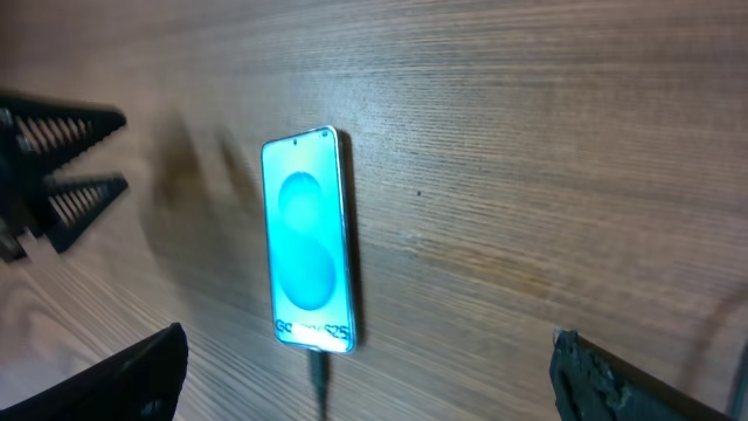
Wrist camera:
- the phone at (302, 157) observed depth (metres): 0.253
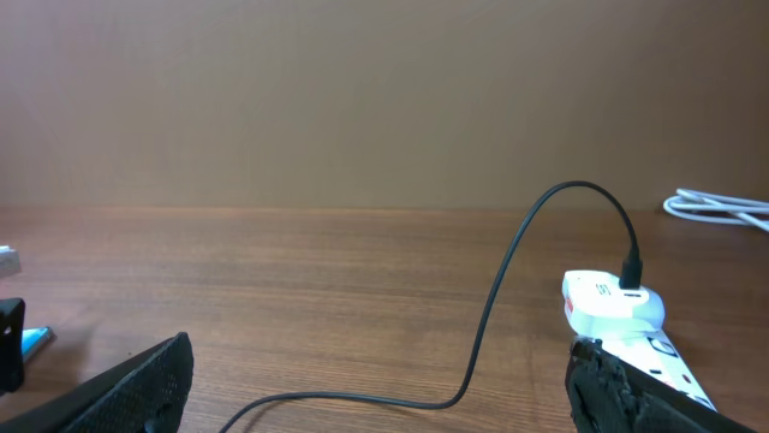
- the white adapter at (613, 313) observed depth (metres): 0.304
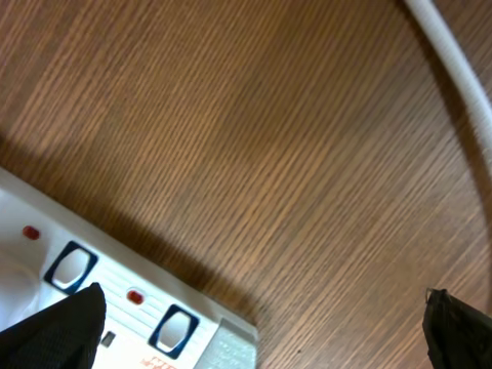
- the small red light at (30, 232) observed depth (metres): 0.146
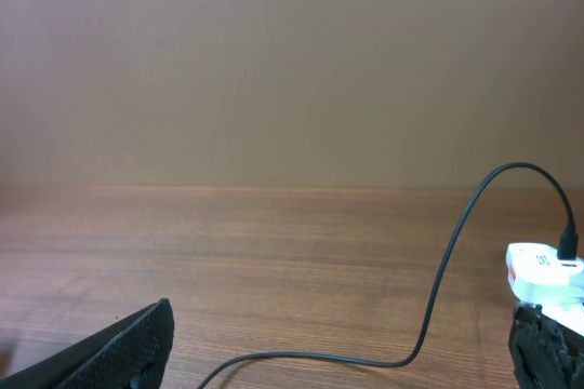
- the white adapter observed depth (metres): 0.304
